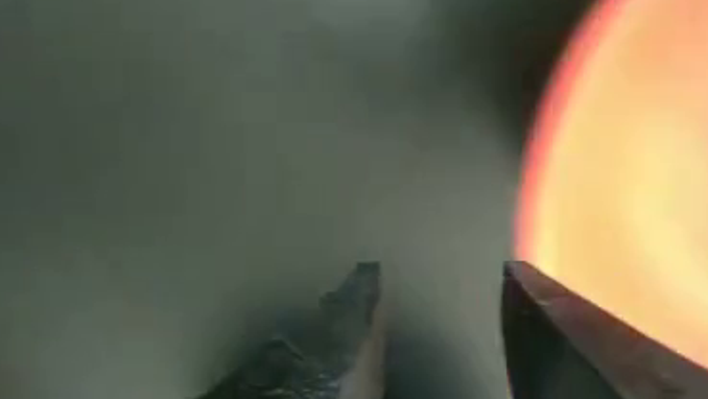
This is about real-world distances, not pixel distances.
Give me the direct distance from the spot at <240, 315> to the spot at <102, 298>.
5.6cm
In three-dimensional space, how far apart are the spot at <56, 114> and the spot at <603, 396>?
21.1cm
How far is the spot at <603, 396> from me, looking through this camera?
6.7cm
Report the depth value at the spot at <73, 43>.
21.5cm
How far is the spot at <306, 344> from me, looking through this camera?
7.4cm
